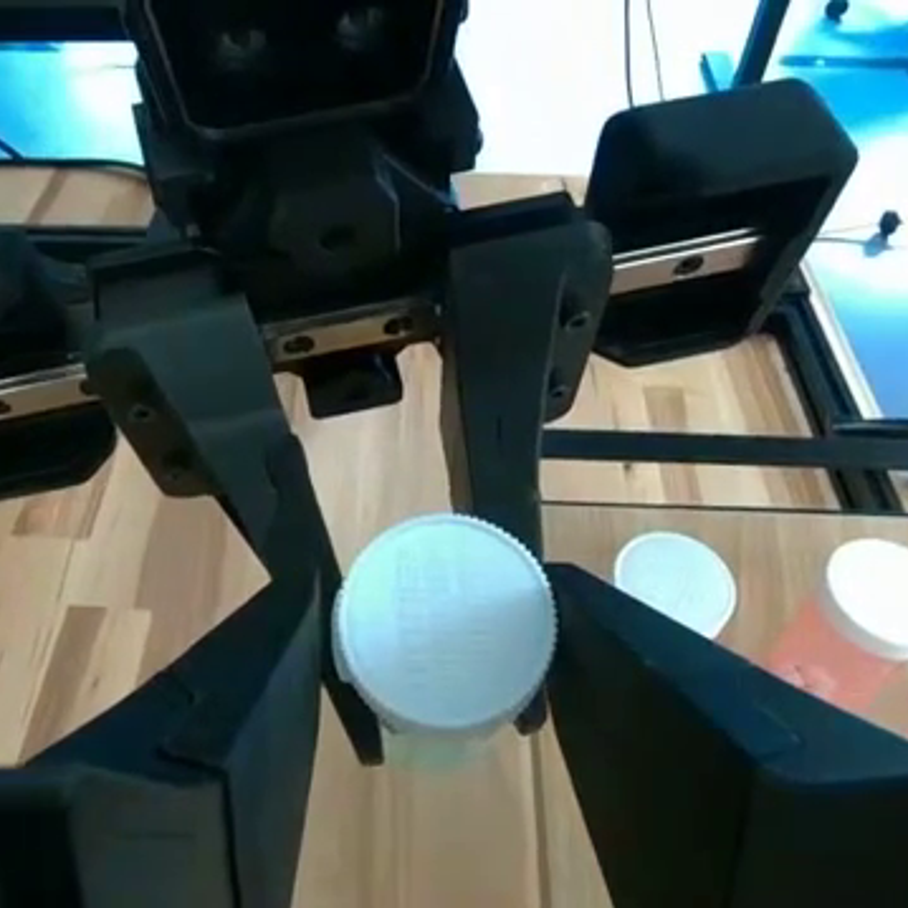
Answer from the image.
1. I need the width of the white cap. Use meters.
0.026
